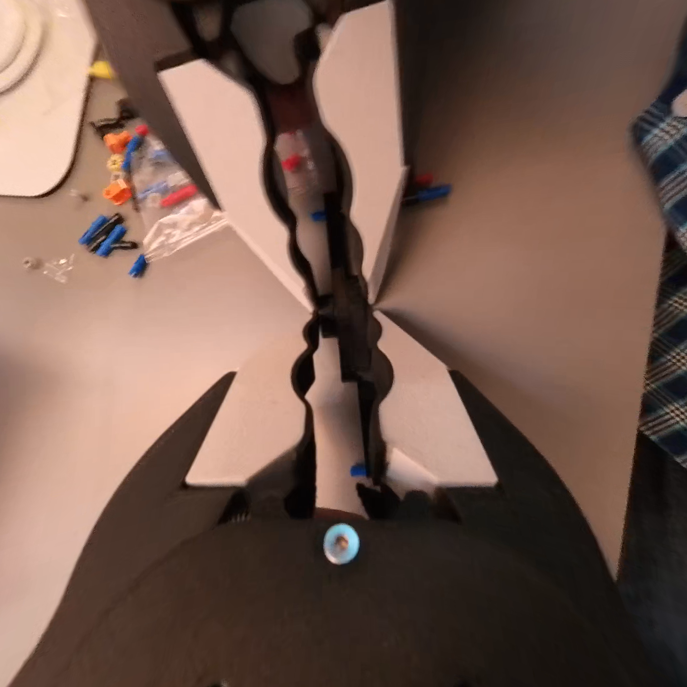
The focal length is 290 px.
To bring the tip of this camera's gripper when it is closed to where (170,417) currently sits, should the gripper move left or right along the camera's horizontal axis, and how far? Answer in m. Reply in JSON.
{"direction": "left", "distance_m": 0.104}

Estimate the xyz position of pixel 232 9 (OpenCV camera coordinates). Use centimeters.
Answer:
(-3.2, -9.6, 8.3)

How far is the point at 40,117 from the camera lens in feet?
0.668

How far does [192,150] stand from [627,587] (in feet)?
0.850

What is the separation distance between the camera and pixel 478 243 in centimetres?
14.7

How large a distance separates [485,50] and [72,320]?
292 mm

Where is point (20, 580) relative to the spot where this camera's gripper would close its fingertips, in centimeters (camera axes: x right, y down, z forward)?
(-20.6, 16.6, 3.2)

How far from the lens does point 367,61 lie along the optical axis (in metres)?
0.085

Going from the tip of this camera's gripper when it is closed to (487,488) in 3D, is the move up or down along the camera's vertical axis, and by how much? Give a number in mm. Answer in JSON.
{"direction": "down", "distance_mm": 46}

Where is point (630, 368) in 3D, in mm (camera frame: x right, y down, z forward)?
(130, 11, 130)

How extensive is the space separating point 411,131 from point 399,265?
6.4 centimetres

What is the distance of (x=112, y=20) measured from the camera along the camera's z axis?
0.077m

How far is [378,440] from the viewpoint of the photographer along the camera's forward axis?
73 millimetres

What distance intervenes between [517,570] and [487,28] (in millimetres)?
235

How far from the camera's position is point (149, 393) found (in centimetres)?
17.6

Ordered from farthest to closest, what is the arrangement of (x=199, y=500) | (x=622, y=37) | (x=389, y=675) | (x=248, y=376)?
(x=622, y=37)
(x=248, y=376)
(x=199, y=500)
(x=389, y=675)

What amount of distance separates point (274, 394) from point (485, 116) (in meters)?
0.176

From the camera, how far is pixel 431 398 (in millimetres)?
84

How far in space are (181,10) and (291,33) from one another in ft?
0.105

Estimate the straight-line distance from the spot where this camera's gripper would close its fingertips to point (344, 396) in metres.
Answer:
0.044

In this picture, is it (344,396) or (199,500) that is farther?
(344,396)

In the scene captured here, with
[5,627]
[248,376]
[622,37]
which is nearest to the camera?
[248,376]

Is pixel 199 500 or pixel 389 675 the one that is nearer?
pixel 389 675

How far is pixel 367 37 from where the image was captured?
0.268 ft

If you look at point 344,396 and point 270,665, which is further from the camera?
point 344,396

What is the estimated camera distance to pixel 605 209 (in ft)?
0.449

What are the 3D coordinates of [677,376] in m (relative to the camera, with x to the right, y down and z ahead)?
(0.171, 0.017, 0.147)
